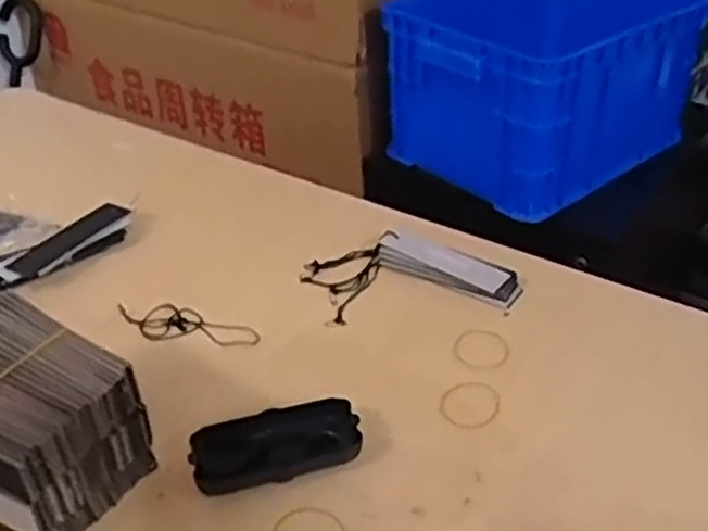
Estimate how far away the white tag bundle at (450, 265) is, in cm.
72.0
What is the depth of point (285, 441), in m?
0.531
